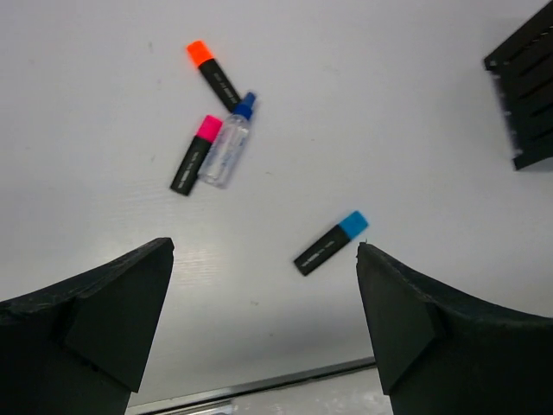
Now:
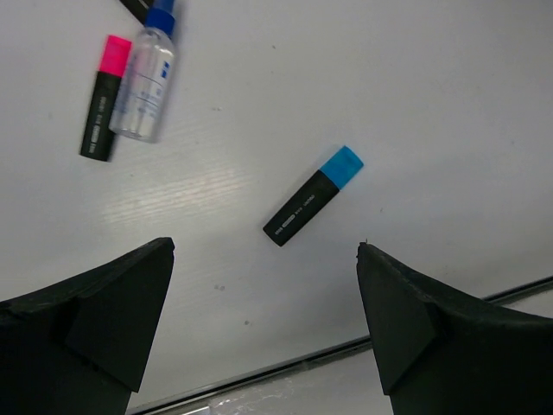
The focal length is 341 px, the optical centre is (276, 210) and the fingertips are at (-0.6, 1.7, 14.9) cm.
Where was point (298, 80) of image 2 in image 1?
[327, 163]
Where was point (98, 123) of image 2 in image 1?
[189, 168]
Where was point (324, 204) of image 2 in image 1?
[339, 248]
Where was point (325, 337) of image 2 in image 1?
[333, 355]
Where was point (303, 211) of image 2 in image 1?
[324, 251]
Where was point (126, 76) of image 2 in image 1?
[216, 142]
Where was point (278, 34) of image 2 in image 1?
[316, 132]
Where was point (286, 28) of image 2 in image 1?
[322, 129]
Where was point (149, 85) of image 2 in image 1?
[232, 149]
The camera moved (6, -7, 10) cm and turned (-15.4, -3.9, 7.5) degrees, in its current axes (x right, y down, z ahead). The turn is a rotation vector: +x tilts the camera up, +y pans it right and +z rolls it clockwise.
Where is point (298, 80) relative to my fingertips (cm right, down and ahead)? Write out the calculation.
Match in image 1: (327, 163)
Lens distortion: small
With the camera's turn undone = (327, 163) rotated by (15.4, 3.9, -7.5) degrees = (343, 54)
Parallax in x = 343 − 298 = 45 px
Pixels from centre = 343 − 276 = 67 px
Depth = (focal length × move right − pixels from centre × move ahead) ÷ parallax = (341 × 6 − 67 × 10) ÷ 45 = (2046 − 670) ÷ 45 = 1376 ÷ 45 = 30.6 cm
Right of the camera = (x − centre x) × depth ÷ focal length = (298 − 276) × 30.6 ÷ 341 = 2.0 cm
Down from the camera = (y − centre y) × depth ÷ focal length = (80 − 210) × 30.6 ÷ 341 = -11.7 cm
Offset = (right, down, depth) − fingertips = (2.0, -11.7, 30.6) − (-0.6, 1.7, 14.9) = (2.6, -13.4, 15.7) cm
Between the fingers? no
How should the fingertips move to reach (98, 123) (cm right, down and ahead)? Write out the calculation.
Match in image 1: (189, 168)
Lens distortion: small
With the camera's turn undone = (189, 168) rotated by (15.4, 3.9, -7.5) degrees = (197, 82)
Parallax in x = 197 − 98 = 99 px
Pixels from centre = 197 − 276 = -79 px
Depth = (focal length × move right − pixels from centre × move ahead) ÷ parallax = (341 × 6 − (-79) × 10) ÷ 99 = (2046 − (-790)) ÷ 99 = 2836 ÷ 99 = 28.6 cm
Right of the camera ≈ -15.1 cm
Down from the camera ≈ -7.5 cm
Offset = (right, down, depth) − fingertips = (-15.1, -7.5, 28.6) − (-0.6, 1.7, 14.9) = (-14.5, -9.2, 13.7) cm
Between the fingers? no
